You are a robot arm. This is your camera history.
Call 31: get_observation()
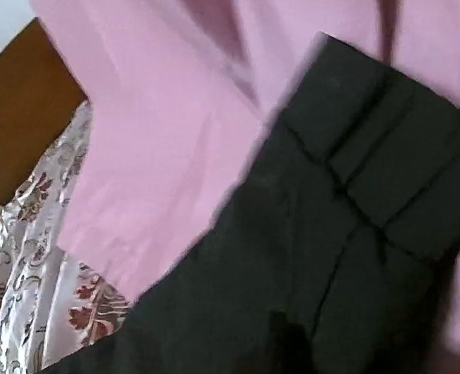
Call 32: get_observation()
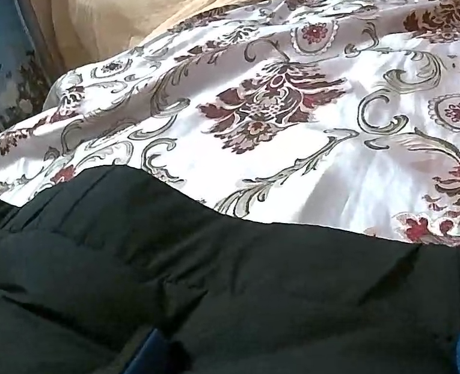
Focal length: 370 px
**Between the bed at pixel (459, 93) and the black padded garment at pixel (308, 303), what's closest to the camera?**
The black padded garment, it seems.

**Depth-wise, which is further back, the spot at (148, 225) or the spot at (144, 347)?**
The spot at (148, 225).

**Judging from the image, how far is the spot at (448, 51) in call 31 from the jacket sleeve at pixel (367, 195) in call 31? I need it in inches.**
I'd say 2.4 inches.

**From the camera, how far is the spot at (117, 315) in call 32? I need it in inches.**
Maybe 4.9 inches.

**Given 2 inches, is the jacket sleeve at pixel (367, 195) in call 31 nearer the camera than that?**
No

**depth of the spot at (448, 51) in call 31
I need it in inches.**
Maybe 4.2 inches.

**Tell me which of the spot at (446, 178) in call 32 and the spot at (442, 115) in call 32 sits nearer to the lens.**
That's the spot at (446, 178) in call 32.

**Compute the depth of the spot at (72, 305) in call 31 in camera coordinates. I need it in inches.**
I'd say 13.1 inches.

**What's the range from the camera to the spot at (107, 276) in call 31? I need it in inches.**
I'd estimate 13.1 inches.

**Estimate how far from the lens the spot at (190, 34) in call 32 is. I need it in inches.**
26.6 inches from the camera.

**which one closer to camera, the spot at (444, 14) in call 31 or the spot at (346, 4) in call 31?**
Should be the spot at (444, 14) in call 31.

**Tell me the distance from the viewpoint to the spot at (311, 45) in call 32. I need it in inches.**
Roughly 18.6 inches from the viewpoint.

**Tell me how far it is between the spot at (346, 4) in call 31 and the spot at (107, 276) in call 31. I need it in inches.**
I'd say 11.8 inches.

